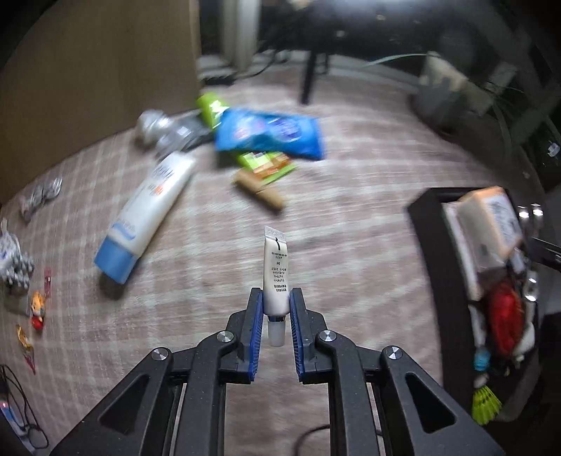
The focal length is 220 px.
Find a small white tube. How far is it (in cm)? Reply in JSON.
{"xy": [276, 272], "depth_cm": 12.6}
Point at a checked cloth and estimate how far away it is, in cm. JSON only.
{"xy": [351, 225], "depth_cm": 21.8}
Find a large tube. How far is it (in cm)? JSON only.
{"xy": [151, 207], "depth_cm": 17.4}
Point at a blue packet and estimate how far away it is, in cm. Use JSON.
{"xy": [270, 135], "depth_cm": 22.1}
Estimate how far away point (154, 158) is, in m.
0.223
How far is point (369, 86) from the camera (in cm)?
33.9
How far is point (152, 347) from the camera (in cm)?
15.6
